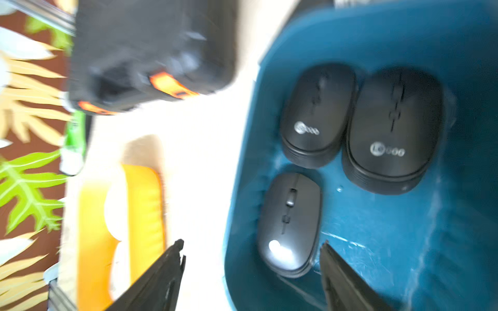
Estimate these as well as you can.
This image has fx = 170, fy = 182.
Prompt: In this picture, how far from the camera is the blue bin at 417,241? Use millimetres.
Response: 142 mm

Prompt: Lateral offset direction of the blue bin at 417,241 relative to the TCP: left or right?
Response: right

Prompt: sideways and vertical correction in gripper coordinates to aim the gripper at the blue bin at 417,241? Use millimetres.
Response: 138 mm right / 35 mm down

